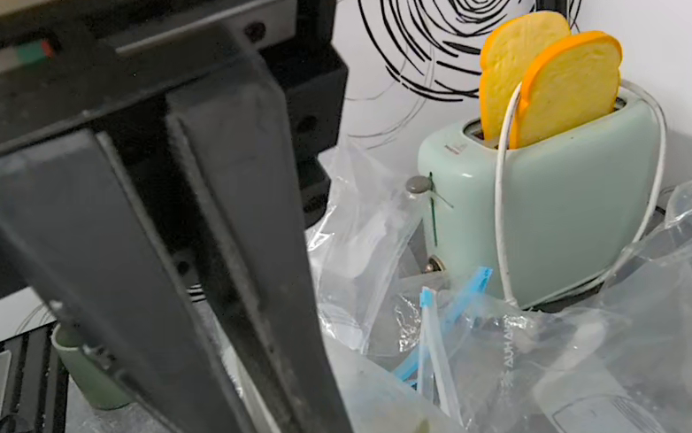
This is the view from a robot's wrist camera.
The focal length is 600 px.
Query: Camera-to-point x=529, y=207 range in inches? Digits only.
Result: 21.0
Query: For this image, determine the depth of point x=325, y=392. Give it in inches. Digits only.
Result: 3.7
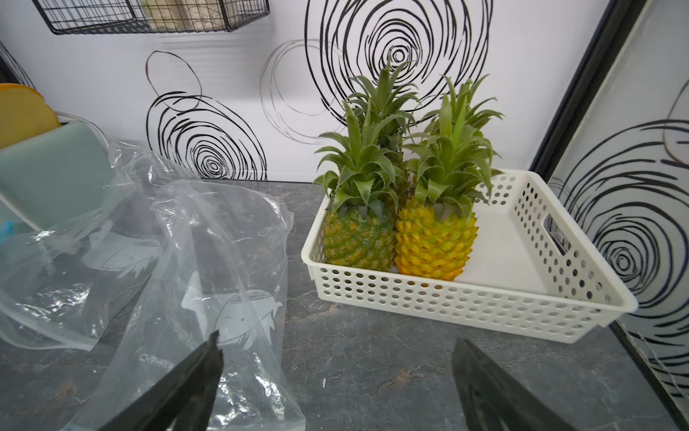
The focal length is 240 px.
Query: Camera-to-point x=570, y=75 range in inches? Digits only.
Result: 16.2
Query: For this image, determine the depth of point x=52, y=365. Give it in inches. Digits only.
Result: 11.5
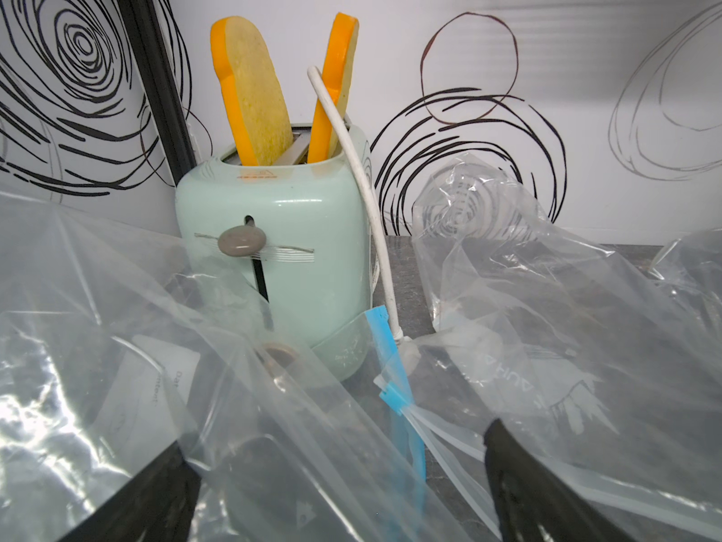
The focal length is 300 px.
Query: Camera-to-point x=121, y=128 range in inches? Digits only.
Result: 14.2
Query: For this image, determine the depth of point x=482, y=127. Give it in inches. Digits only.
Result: 17.2
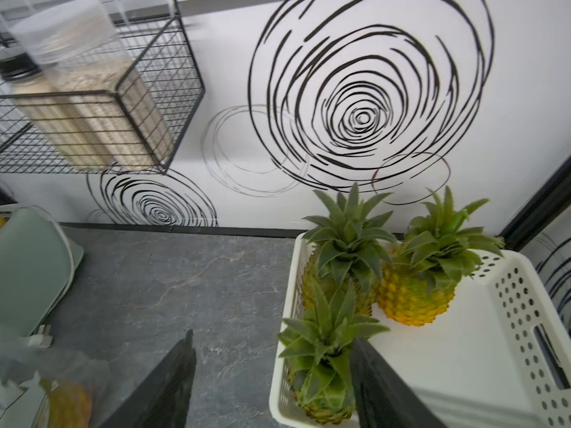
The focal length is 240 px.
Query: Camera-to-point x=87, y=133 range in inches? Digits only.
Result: 8.3
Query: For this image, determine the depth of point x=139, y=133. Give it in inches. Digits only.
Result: 8.0
